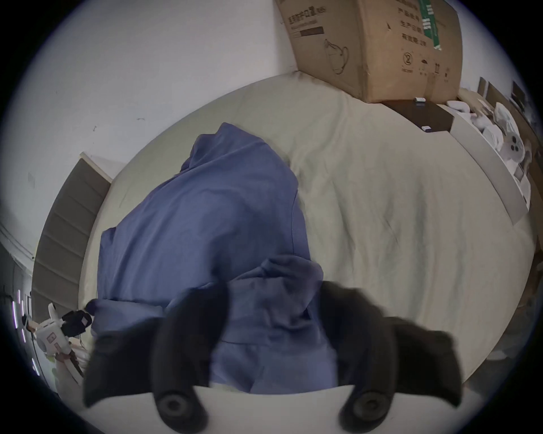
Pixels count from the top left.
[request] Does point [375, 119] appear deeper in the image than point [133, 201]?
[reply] no
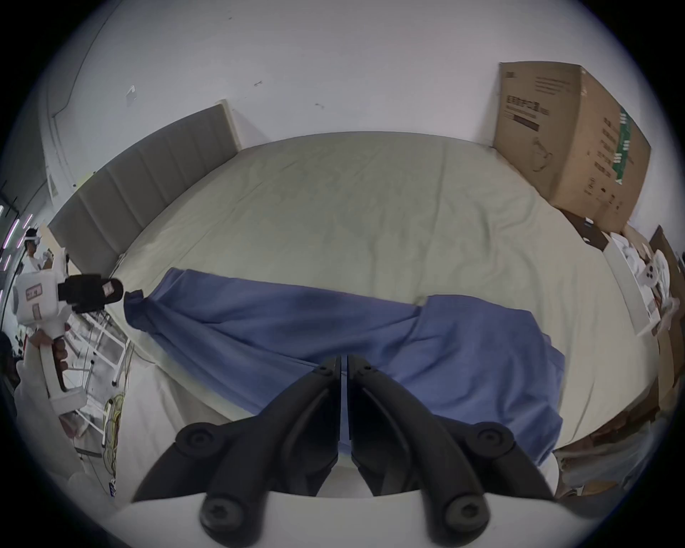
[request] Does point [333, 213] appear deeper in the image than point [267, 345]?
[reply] yes
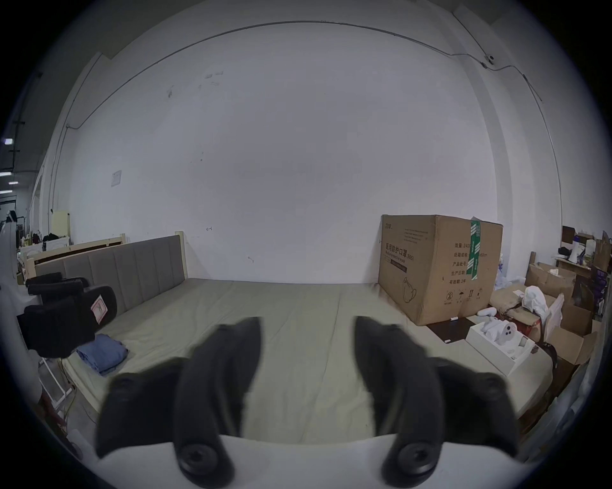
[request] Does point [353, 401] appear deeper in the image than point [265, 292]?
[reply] no
